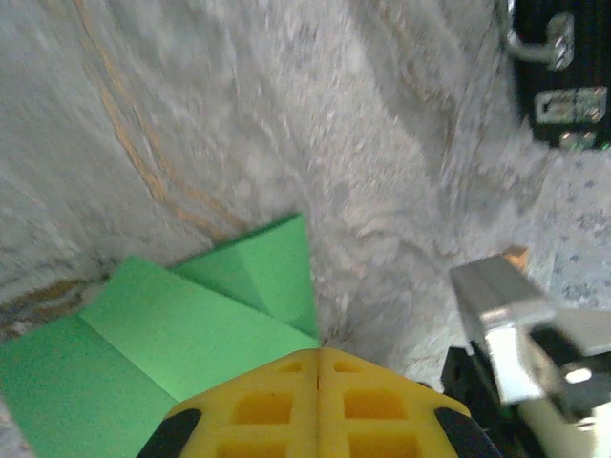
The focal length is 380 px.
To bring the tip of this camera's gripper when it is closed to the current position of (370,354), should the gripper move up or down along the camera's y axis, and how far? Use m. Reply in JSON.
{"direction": "down", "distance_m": 0.033}

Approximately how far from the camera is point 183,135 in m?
0.104

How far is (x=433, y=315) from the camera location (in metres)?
0.254

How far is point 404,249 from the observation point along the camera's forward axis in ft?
0.678

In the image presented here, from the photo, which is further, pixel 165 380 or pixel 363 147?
pixel 363 147

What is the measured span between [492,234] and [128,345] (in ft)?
0.960

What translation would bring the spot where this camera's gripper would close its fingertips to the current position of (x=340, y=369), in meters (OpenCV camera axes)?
(0.005, -0.005, -0.014)

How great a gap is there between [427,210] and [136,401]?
17.4cm

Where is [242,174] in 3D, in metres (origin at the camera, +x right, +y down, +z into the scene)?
(-0.022, -0.018, 0.121)

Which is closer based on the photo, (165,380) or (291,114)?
(165,380)

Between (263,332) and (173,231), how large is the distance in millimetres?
52

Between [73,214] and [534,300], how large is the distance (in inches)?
5.36

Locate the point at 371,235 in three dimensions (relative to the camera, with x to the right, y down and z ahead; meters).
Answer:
(0.030, 0.003, 0.181)

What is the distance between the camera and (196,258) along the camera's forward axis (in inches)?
4.49

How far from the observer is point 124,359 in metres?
0.101

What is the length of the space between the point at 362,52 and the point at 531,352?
0.126m

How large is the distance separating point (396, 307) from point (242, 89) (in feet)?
0.490

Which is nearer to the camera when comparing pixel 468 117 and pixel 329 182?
pixel 329 182

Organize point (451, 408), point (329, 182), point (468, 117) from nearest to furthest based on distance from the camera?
point (451, 408), point (329, 182), point (468, 117)

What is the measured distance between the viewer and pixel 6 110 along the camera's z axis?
76mm

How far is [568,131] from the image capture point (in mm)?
282

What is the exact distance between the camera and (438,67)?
19.8 cm

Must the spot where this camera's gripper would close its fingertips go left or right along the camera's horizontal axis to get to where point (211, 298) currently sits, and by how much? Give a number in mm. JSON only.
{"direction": "left", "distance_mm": 32}

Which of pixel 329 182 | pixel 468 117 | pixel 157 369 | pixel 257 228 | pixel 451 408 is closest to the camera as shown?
pixel 451 408

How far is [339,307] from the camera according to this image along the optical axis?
0.568 ft

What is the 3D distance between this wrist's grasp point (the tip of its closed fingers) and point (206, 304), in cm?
4.2

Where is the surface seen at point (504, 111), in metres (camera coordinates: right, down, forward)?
(0.147, -0.089, 0.280)
